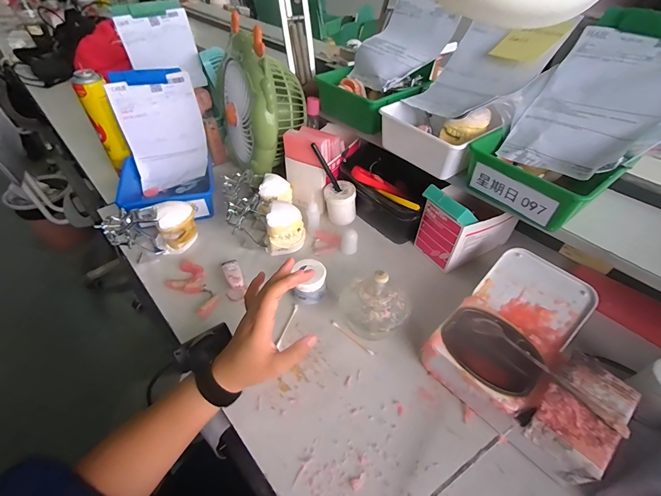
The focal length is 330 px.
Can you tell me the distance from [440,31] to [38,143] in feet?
8.164

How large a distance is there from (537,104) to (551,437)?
0.409 metres

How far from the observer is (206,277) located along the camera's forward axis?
51.0cm

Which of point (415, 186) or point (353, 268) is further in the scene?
point (415, 186)

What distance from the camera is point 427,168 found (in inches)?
19.49

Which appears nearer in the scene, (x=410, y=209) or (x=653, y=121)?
(x=653, y=121)

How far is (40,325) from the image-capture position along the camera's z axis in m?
1.822

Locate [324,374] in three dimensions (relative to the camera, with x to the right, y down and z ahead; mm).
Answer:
(-8, 160, 413)

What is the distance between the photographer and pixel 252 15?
4.351 feet

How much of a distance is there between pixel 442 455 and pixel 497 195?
1.053ft

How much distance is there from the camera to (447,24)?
55.0 centimetres

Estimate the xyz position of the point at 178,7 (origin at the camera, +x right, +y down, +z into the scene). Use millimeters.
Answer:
(-335, -530, 720)

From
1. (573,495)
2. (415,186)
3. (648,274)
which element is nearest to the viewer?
(573,495)

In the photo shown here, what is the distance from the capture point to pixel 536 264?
0.455 meters

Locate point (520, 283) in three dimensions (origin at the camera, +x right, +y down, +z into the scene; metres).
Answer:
(0.265, 0.049, 0.456)

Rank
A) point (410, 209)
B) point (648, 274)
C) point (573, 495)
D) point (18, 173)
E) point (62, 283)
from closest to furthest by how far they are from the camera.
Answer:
point (573, 495), point (648, 274), point (410, 209), point (18, 173), point (62, 283)

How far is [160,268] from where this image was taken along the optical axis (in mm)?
525

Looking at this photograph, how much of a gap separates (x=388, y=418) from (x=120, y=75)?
715mm

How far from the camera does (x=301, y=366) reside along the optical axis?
42.0cm

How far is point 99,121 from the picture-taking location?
0.619 meters

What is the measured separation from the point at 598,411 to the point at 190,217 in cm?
58.3

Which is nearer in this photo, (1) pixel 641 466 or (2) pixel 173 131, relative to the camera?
(1) pixel 641 466

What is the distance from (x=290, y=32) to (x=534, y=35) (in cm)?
42.6
